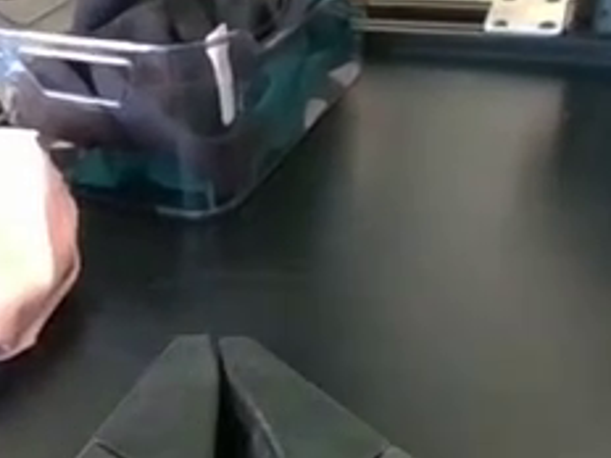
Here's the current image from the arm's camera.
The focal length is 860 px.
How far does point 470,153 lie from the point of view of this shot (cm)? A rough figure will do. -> 52 centimetres
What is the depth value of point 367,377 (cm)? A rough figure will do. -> 37 centimetres
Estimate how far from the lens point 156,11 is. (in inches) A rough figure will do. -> 19 inches
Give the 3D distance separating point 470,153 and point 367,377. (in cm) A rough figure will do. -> 20 centimetres
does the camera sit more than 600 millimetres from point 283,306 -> No
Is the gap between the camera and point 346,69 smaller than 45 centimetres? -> No
